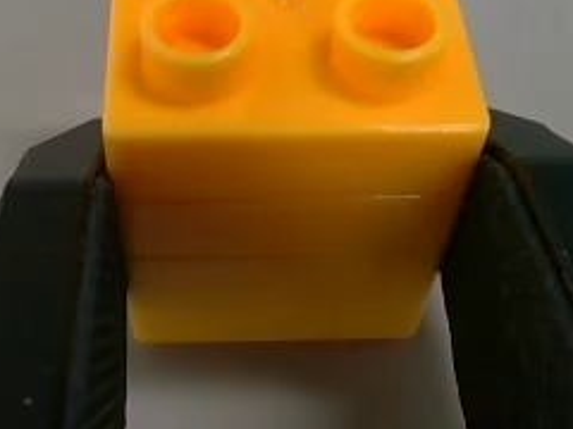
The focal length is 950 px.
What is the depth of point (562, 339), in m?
0.064
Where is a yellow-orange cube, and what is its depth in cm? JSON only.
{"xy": [292, 91], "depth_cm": 8.1}
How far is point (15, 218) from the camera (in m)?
0.077
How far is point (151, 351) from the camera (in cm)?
9.6
